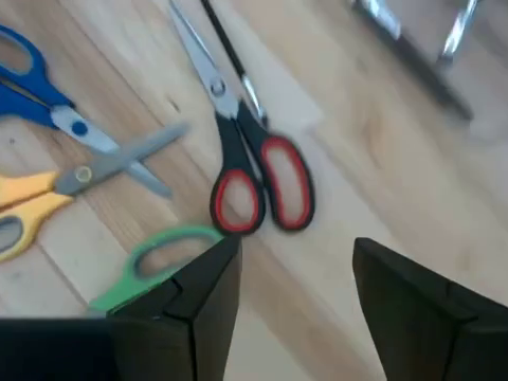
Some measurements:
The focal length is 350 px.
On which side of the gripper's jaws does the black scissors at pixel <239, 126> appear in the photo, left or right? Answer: left
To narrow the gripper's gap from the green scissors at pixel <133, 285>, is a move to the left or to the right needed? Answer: left
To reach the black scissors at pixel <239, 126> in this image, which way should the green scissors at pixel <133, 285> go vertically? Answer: up
